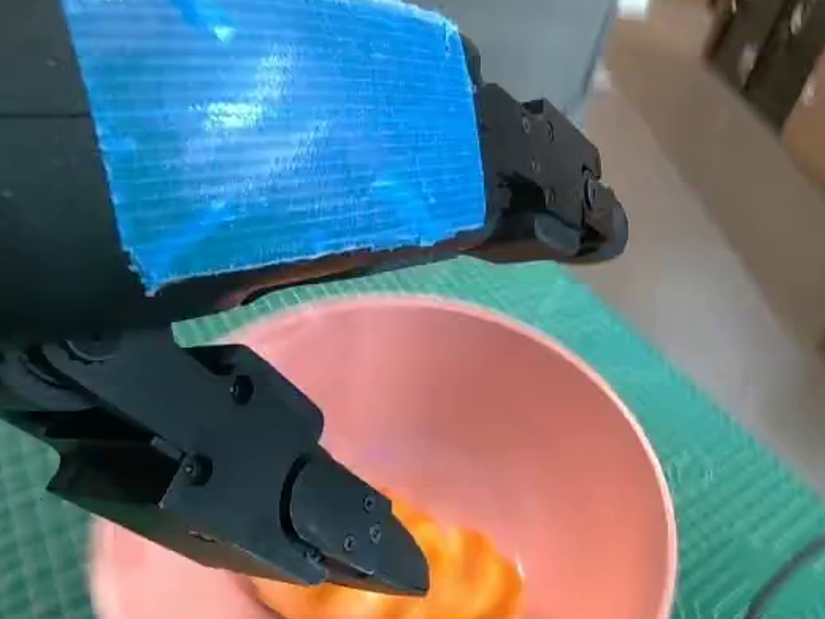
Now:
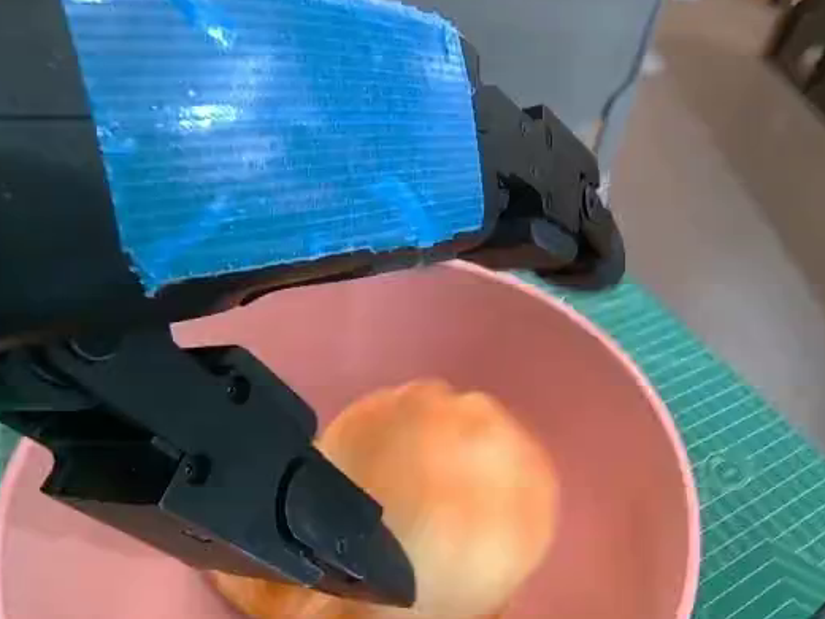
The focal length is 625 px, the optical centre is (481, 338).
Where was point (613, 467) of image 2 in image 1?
[593, 476]
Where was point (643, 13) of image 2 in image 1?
[592, 32]
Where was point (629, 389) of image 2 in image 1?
[605, 408]
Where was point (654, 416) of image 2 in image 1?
[628, 431]
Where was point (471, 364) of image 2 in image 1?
[463, 388]
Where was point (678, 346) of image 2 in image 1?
[640, 358]
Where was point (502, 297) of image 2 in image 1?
[484, 332]
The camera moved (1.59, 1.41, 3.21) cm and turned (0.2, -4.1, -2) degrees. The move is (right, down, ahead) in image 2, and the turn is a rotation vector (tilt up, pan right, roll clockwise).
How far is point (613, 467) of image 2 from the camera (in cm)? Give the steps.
Match in image 1: (593, 476)
Lens distortion: small
Without the rotation = (593, 476) rotated by (-0.2, 4.1, 2) degrees = (635, 485)
Disparity in x = 635 - 613 = 22 px
Pixels from centre = 635 - 481 = 154 px
Depth = (focal length · move right - pixels from centre · move ahead) / disparity = (625 · 1.59 - 154 · 3.21) / 22 = (993.75 - 494.34) / 22 = 499.41 / 22 = 22.7 cm
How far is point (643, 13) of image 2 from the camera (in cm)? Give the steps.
Match in image 1: (592, 32)
Lens distortion: small
Without the rotation = (592, 32) rotated by (-0.2, 4.1, 2) degrees = (649, 35)
Disparity in y = 35 - 13 = 22 px
Pixels from centre = 35 - 338 = -303 px
Depth = (focal length · move down - pixels from centre · move ahead) / disparity = (625 · 1.41 - (-303) · 3.21) / 22 = (881.25 - (-972.63)) / 22 = 1853.88 / 22 = 84.3 cm
